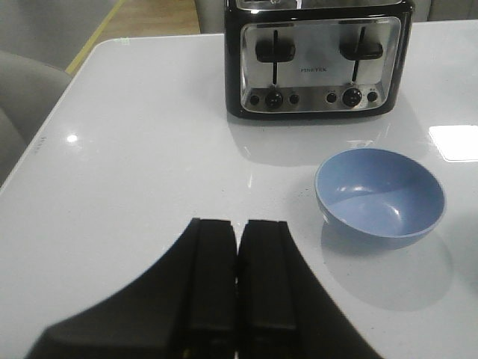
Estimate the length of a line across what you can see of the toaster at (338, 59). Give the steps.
Real span ≈ 25.1 cm
Endpoints: (225, 59), (404, 59)
Apparent span = 404 - 225 = 179 px
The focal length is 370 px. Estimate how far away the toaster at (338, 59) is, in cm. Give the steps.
Depth = focal length × real span / apparent span = 370 × 25.1 / 179 = 51.9 cm
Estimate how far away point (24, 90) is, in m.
0.689
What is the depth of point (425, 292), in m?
0.367
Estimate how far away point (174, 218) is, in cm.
45.6
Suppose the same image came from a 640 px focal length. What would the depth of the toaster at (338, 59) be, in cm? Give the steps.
Depth = focal length × real span / apparent span = 640 × 25.1 / 179 = 89.7 cm
